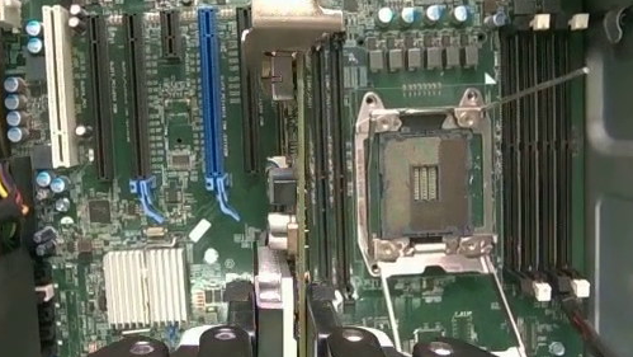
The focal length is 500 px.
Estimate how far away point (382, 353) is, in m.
0.101
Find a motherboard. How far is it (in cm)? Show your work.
Location: (163, 148)
Edge pixels: (11, 138), (580, 128)
Size in pixels = √((580 - 11)² + (138 - 128)²) = 569 px
Physical size ≈ 31.7 cm
Depth = focal length × physical size / size in pixels = 500 × 31.7 / 569 = 27.9 cm
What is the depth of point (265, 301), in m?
0.134
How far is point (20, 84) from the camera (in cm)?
27.5
